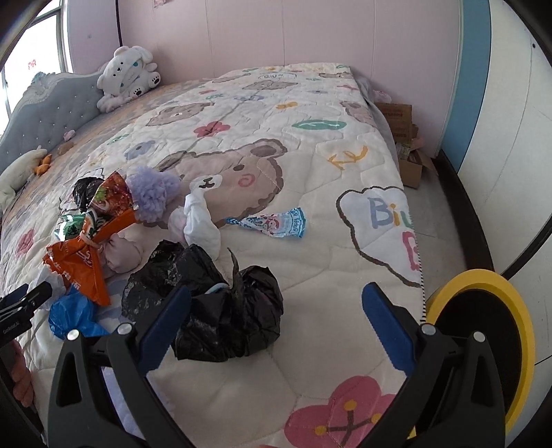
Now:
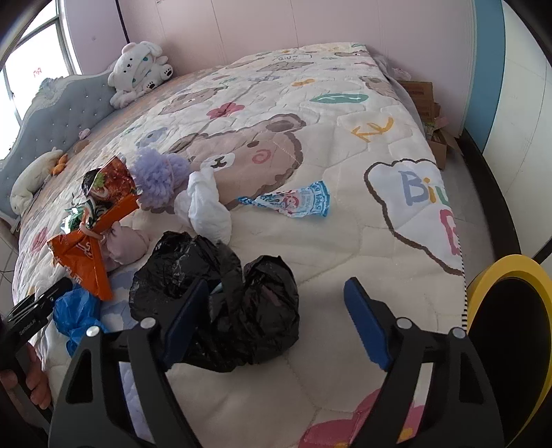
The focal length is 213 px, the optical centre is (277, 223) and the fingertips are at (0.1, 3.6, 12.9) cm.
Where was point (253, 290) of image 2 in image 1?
[246, 292]
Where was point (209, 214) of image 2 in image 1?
[203, 231]
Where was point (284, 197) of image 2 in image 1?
[266, 219]
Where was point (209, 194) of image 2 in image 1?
[203, 215]
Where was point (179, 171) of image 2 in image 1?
[171, 189]
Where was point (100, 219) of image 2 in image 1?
[100, 229]
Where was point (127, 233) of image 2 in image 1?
[124, 244]
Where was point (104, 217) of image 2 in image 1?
[103, 228]
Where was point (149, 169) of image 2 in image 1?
[146, 186]
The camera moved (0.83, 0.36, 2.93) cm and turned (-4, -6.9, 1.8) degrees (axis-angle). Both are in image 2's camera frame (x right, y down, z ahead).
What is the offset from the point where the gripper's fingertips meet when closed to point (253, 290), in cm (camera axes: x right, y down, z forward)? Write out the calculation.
Match in image 1: (246, 292)
Lens distortion: small
With the camera's turn undone = (246, 292) rotated by (4, 6.9, -1.8) degrees = (274, 276)
Disparity in x = 274 − 253 = 21 px
Pixels from centre = 274 − 277 = -3 px
Depth = (focal length × move right − pixels from centre × move ahead) / disparity = (213 × 0.83 − (-3) × 2.93) / 21 = (176.79 − (-8.79)) / 21 = 185.58 / 21 = 8.8 cm
Right of the camera = (x − centre x) × depth / focal length = (253 − 277) × 8.8 / 213 = -1.0 cm
Down from the camera = (y − centre y) × depth / focal length = (290 − 223) × 8.8 / 213 = 2.8 cm
From the fingertips = (right, down, depth) − fingertips = (-1.0, 2.8, 8.8) − (0.1, 3.6, 12.9) = (-1.1, -0.8, -4.1) cm
Between the fingers? maybe
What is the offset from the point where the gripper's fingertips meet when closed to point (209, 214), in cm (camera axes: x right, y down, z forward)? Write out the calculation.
Match in image 1: (203, 231)
Lens distortion: too large to triangulate
Estimated depth ≈ 14.7 cm
Right of the camera ≈ -4.9 cm
Down from the camera ≈ -0.7 cm
From the fingertips = (right, down, depth) − fingertips = (-4.9, -0.7, 14.7) − (0.1, 3.6, 12.9) = (-5.0, -4.3, 1.8) cm
Between the fingers? no
